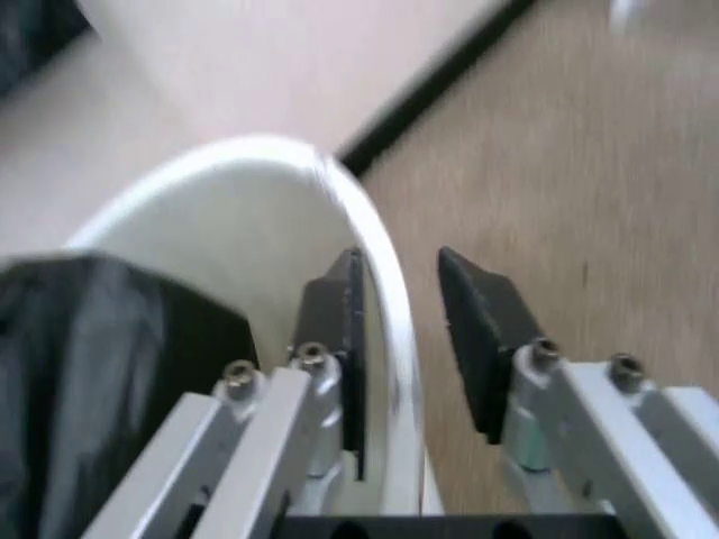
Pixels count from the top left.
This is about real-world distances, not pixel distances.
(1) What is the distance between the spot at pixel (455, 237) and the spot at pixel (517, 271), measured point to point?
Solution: 4.1 inches
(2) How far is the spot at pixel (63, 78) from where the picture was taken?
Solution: 16.0 inches
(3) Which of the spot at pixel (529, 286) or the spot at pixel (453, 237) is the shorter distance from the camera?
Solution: the spot at pixel (529, 286)
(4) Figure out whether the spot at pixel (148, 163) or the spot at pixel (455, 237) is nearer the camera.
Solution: the spot at pixel (148, 163)
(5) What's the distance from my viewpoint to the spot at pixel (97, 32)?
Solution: 16.0 inches
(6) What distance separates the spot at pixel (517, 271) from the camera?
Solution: 20.9 inches
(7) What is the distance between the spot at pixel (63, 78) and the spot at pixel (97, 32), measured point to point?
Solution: 2.2 inches
